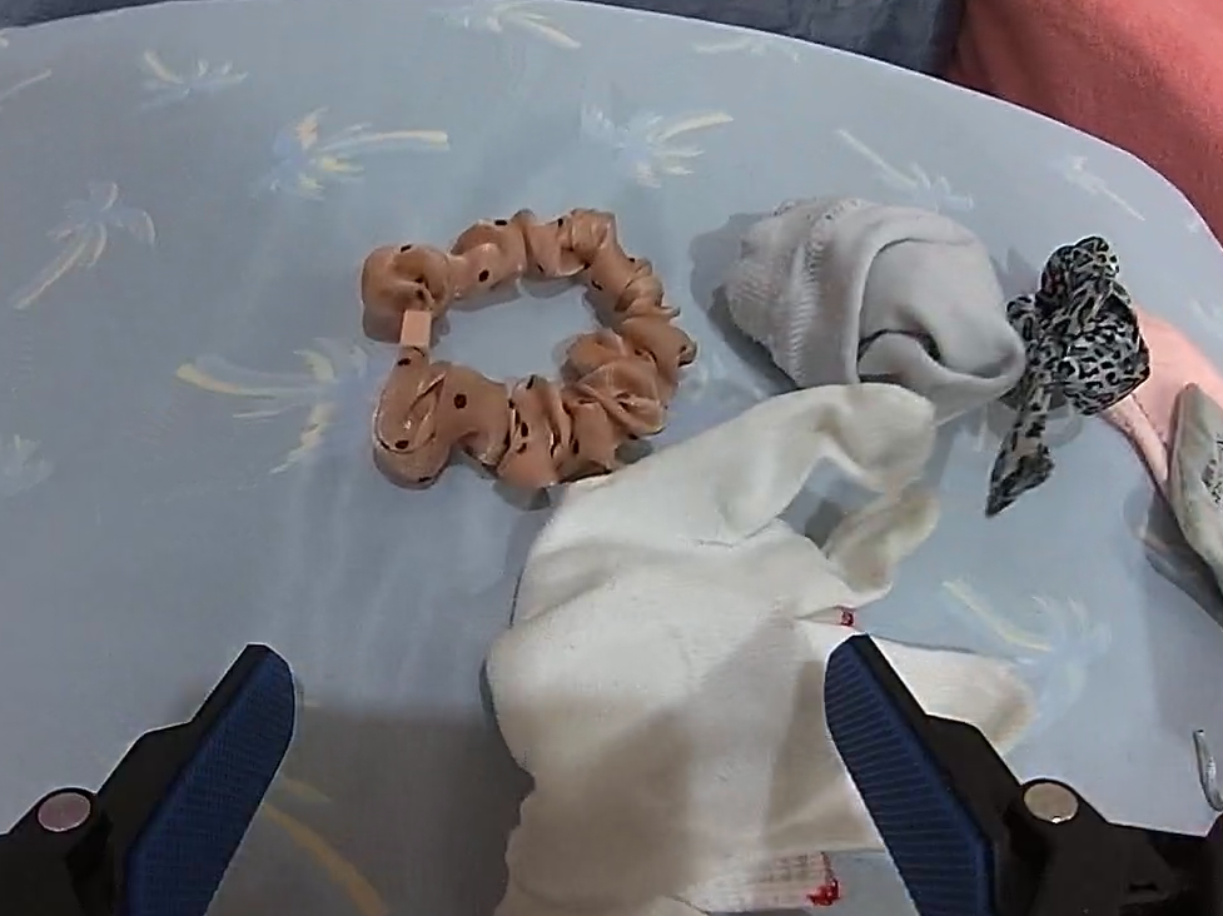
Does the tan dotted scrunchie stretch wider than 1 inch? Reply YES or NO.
YES
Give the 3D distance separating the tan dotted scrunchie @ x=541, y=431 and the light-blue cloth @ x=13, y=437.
~4.8 inches
